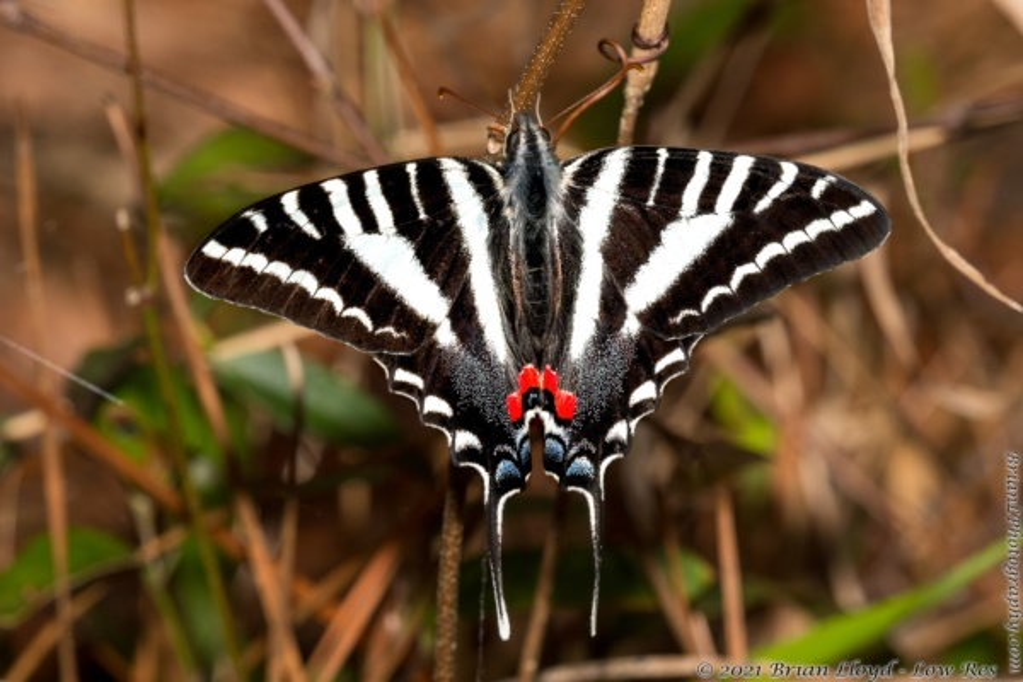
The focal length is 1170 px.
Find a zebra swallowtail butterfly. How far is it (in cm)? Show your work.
Pixel: (539, 287)
Opposite edges: (196, 287), (882, 241)
Size in the image = √((882 − 196)² + (287 − 241)²) = 688 px
Real size ≈ 7.0 cm
Depth = focal length × real size / size in the image = 1170 × 7.0 / 688 = 11.9 cm
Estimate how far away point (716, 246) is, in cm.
11.7
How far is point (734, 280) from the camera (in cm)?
11.4
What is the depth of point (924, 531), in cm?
16.2
